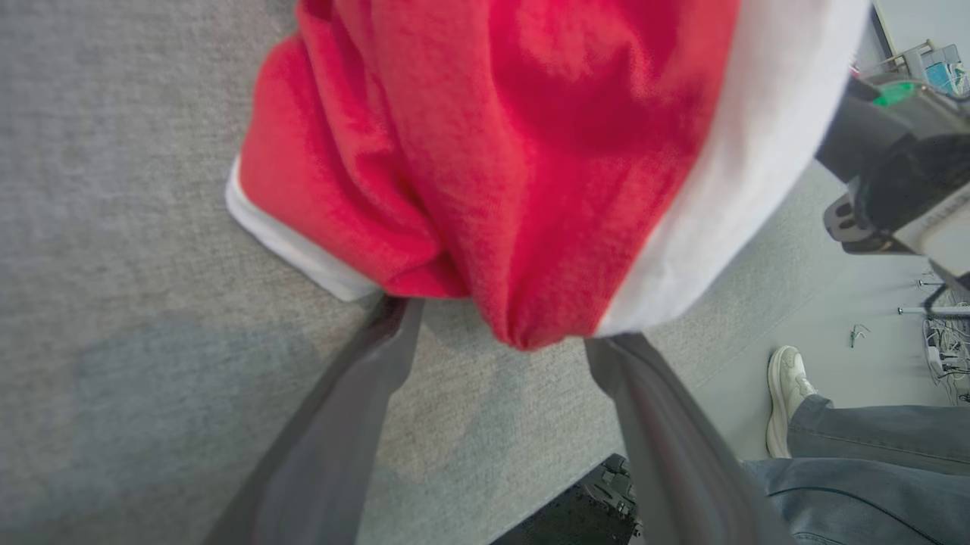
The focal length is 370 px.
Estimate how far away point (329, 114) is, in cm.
7.1
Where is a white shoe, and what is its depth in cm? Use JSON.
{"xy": [790, 387], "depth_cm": 82.4}
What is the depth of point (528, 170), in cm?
6.7
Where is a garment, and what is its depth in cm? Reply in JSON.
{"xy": [877, 490], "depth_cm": 48.4}
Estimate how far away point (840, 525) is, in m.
0.49
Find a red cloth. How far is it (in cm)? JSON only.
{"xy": [473, 142], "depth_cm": 6.1}
